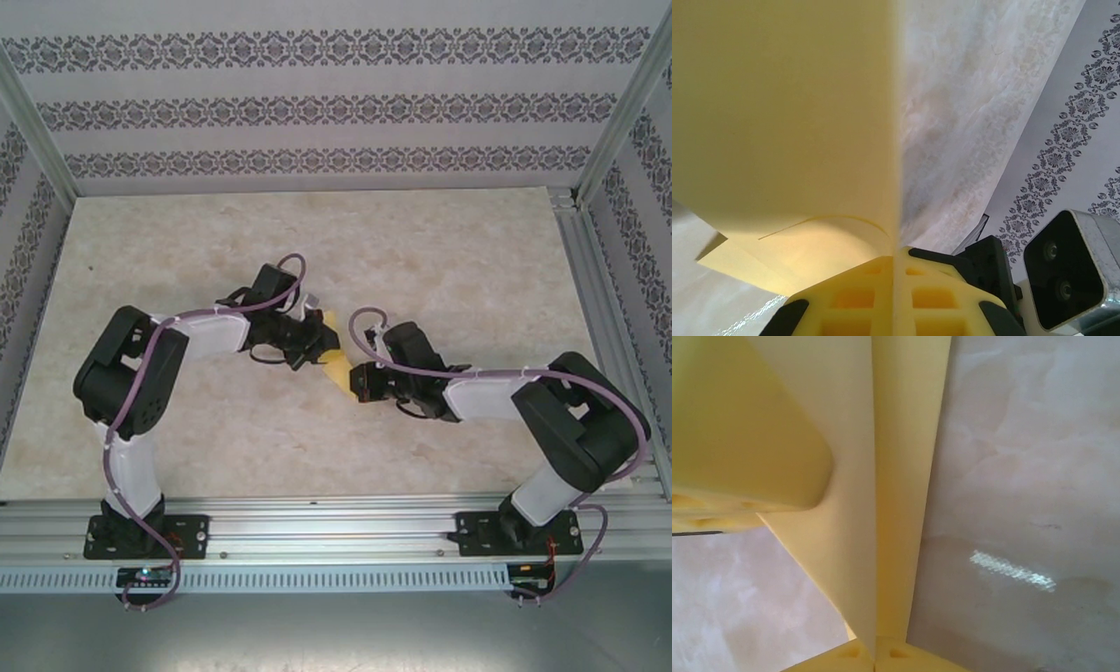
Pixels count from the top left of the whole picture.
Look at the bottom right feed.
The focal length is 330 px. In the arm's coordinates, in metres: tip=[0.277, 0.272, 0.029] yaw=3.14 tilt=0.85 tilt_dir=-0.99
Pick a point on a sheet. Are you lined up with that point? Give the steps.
Sheet: at (899, 452)
Going straight down, the gripper lands at: (908, 646)
Offset right in the picture ≈ 0.007 m, after correcting for the viewing angle (in raw pixels, the point is left of the landing spot)
Offset up in the picture ≈ 0.063 m
Picture right, in the arm's axes = (cos(yaw), sin(yaw)) = (cos(3.14), sin(3.14)) = (-1.000, 0.002)
Picture up, in the arm's axes = (-sin(yaw), cos(yaw)) = (-0.002, -1.000)
Move = offset right × picture right + offset up × picture up = 0.007 × (-1.000, 0.002) + 0.063 × (-0.002, -1.000) = (-0.007, -0.063) m
New position = tip + move = (0.277, 0.272) + (-0.007, -0.063) = (0.270, 0.209) m
Length of the move = √((-0.007)² + (-0.063)²) = 0.063 m
Lined up (within 0.02 m)? 0.063 ≥ 0.02, so no
